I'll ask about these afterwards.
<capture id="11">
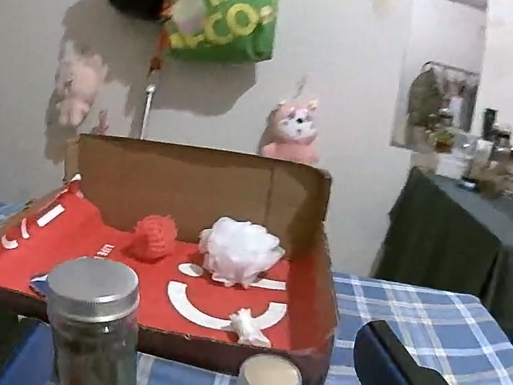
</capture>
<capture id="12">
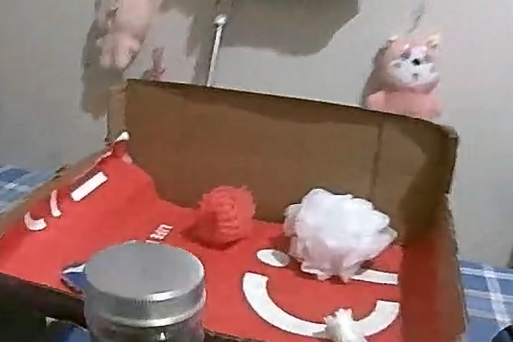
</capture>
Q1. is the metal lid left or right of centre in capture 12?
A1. Left

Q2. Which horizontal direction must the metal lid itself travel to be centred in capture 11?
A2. Right

